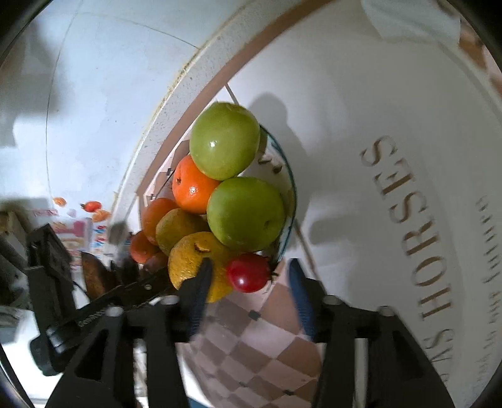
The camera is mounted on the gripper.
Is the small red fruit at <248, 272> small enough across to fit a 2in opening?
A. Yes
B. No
A
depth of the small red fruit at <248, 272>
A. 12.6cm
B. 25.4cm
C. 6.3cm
A
